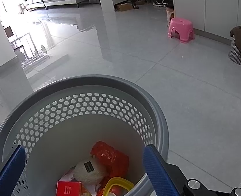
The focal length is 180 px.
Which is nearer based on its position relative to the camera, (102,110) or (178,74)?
(102,110)

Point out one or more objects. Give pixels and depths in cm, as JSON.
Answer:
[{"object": "grey basket", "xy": [158, 122], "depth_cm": 22.8}]

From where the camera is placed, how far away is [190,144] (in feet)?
3.25

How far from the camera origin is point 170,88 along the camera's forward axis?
1377 millimetres

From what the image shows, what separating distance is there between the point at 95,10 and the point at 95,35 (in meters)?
1.55

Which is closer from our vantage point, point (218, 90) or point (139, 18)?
point (218, 90)

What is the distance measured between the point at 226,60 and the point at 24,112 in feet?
6.27

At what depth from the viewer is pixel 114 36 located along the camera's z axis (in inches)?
89.10

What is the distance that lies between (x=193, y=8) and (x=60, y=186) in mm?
2292

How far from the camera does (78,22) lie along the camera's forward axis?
3011 millimetres

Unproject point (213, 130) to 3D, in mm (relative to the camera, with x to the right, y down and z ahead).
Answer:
(622, 202, 1038)

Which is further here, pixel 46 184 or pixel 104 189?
pixel 104 189

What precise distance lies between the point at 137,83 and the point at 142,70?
19.9 cm

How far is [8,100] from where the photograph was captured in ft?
5.02

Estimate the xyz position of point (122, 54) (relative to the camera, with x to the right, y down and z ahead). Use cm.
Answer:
(3.3, -47.0, 188.0)

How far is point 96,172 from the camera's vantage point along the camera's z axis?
38.4 cm

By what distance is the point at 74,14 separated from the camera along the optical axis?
3496 millimetres

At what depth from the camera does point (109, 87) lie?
318mm
